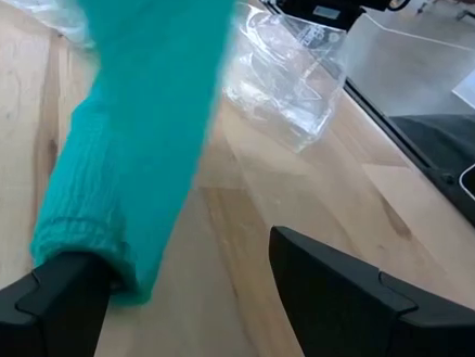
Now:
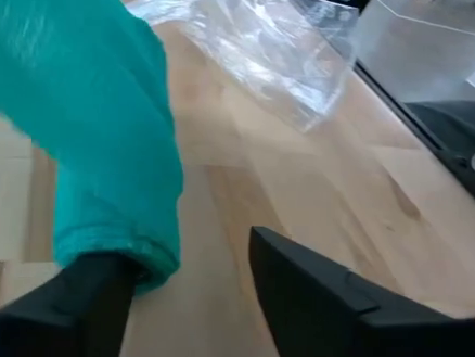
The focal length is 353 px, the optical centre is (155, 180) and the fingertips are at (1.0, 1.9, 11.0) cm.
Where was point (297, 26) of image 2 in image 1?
[288, 48]
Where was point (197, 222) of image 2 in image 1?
[193, 244]
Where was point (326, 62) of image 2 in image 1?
[317, 82]
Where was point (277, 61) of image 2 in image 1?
[269, 84]
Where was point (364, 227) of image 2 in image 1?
[358, 246]
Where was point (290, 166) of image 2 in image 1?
[284, 187]
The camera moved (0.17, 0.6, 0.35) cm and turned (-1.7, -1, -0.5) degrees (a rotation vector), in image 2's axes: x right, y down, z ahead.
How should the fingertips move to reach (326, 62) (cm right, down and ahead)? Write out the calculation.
In image 1: (317, 82)
Lens distortion: small
Without the rotation = (317, 82) rotated by (1.7, 1, 0.5) degrees = (327, 71)
Shift in y = 71 − 62 = 9 px, too small to triangulate
Depth ≈ 23.8 cm
Right of the camera ≈ 11.7 cm
Down from the camera ≈ -8.1 cm
From the fingertips = (right, down, depth) − fingertips = (11.7, -8.1, 23.8) − (1.0, 1.9, 11.0) = (10.7, -10.0, 12.8) cm
Is that point where the fingertips would close? no
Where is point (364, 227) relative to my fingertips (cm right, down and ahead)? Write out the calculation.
In image 1: (358, 246)
Lens distortion: small
Without the rotation = (358, 246) rotated by (1.7, 1, 0.5) degrees = (365, 238)
Shift in y = 238 − 227 = 11 px
Pixels from centre = 238 − 180 = 58 px
Depth = (focal length × move down − pixels from centre × move ahead) / shift = (353 × 0.6 − 58 × 0.35) / 11 = (211.8 − 20.3) / 11 = 191.5 / 11 = 17.4 cm
Right of the camera = (x − centre x) × depth / focal length = (364 − 155) × 17.4 / 353 = 10.3 cm
Down from the camera = (y − centre y) × depth / focal length = (227 − 180) × 17.4 / 353 = 2.3 cm
From the fingertips = (right, down, depth) − fingertips = (10.3, 2.3, 17.4) − (1.0, 1.9, 11.0) = (9.3, 0.4, 6.4) cm
Is that point where the fingertips would close? no
